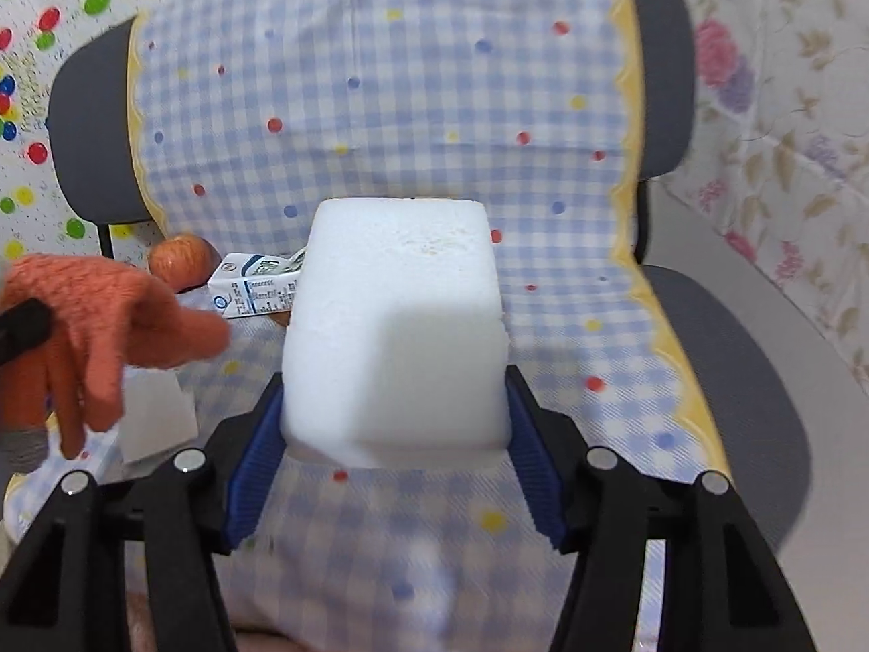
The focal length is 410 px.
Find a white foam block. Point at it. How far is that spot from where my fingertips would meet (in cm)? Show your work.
Where the fingertips would meet: at (396, 394), depth ≈ 12.9 cm
White foam block: at (395, 358), depth ≈ 11.4 cm
Ahead = object depth - fingertip depth = 11.4 - 12.9 = -1.5 cm
Right of the fingertips ≈ 0.0 cm
Down from the fingertips ≈ -1.5 cm
Distance = √(ahead² + right² + down²) = √((-1.5)² + 0.0² + (-1.5)²) = 2.1 cm
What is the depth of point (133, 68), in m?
0.386
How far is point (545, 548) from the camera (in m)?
0.185
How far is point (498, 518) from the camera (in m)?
0.206
